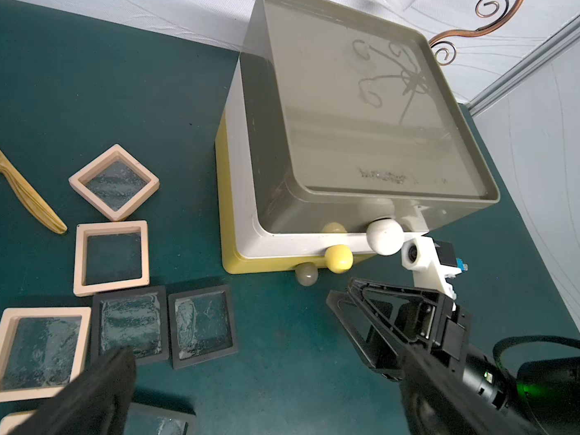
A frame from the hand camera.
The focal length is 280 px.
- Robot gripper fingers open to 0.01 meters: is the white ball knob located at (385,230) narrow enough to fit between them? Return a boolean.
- false
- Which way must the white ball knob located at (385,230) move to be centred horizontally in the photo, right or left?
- left
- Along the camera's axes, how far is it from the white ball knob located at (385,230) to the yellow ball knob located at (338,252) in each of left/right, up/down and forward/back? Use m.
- left by 0.023 meters / down by 0.026 meters / forward by 0.058 meters
